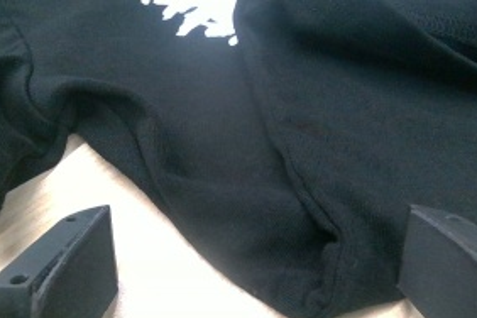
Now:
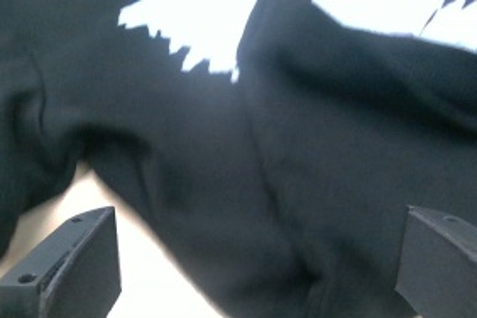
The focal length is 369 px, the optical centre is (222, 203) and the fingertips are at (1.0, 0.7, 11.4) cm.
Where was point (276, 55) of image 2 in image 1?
[276, 12]
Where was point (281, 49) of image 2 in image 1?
[282, 6]
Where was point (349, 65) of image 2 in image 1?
[355, 16]
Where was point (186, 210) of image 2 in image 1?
[187, 173]
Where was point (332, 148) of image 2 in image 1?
[340, 105]
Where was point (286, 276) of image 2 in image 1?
[297, 236]
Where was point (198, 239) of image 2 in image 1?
[201, 201]
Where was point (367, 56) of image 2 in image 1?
[375, 5]
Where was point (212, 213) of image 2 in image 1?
[214, 176]
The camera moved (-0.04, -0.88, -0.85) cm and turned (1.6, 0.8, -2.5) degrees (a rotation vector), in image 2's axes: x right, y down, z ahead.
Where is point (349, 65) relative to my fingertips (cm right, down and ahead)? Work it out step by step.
Same point in image 1: (355, 16)
Lens distortion: small
Corrected for the turn = (355, 16) rotated by (-1.6, -0.8, 2.5) degrees = (355, 35)
Disparity in y = 35 - 65 = -30 px
Pixels from centre = 35 - 203 = -168 px
Depth = (focal length * move down - pixels from centre * move ahead) / disparity = (369 * (-0.88) - (-168) * (-0.85)) / (-30) = (-324.72 - 142.8) / (-30) = -467.52 / (-30) = 15.6 cm
Right of the camera = (x - centre x) * depth / focal length = (349 - 222) * 15.6 / 369 = 5.4 cm
Down from the camera = (y - centre y) * depth / focal length = (65 - 203) * 15.6 / 369 = -5.8 cm
From the fingertips = (right, down, depth) - fingertips = (5.4, -5.8, 15.6) - (1.0, 0.7, 11.4) = (4.4, -6.5, 4.2) cm
Between the fingers? no
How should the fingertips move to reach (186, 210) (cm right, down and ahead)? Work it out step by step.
Same point in image 1: (187, 173)
Lens distortion: small
Corrected for the turn = (187, 173) rotated by (-1.6, -0.8, 2.5) degrees = (183, 182)
Disparity in y = 182 - 210 = -28 px
Pixels from centre = 182 - 203 = -21 px
Depth = (focal length * move down - pixels from centre * move ahead) / disparity = (369 * (-0.88) - (-21) * (-0.85)) / (-28) = (-324.72 - 17.85) / (-28) = -342.57 / (-28) = 12.2 cm
Right of the camera = (x - centre x) * depth / focal length = (186 - 222) * 12.2 / 369 = -1.2 cm
Down from the camera = (y - centre y) * depth / focal length = (210 - 203) * 12.2 / 369 = 0.2 cm
From the fingertips = (right, down, depth) - fingertips = (-1.2, 0.2, 12.2) - (1.0, 0.7, 11.4) = (-2.2, -0.5, 0.8) cm
Between the fingers? maybe
